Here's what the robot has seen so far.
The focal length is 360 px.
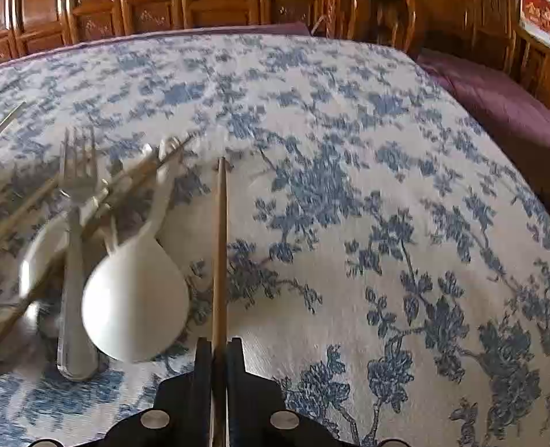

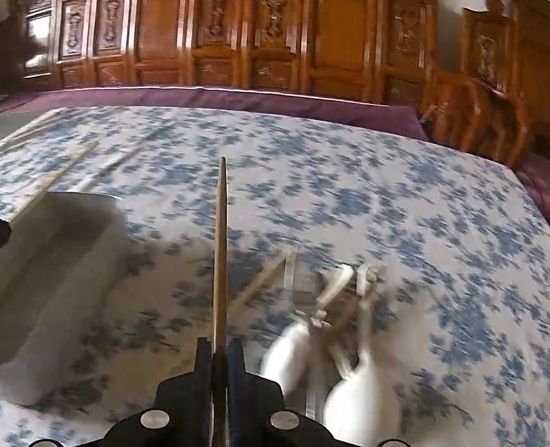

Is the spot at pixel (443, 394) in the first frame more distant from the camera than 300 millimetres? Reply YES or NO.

NO.

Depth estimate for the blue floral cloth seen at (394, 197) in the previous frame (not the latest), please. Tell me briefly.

It's about 253 millimetres away.

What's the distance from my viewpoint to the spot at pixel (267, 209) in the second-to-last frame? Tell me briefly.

Estimated at 233 millimetres.

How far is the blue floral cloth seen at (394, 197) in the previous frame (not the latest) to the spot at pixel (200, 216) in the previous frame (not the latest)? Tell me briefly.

Approximately 140 millimetres.

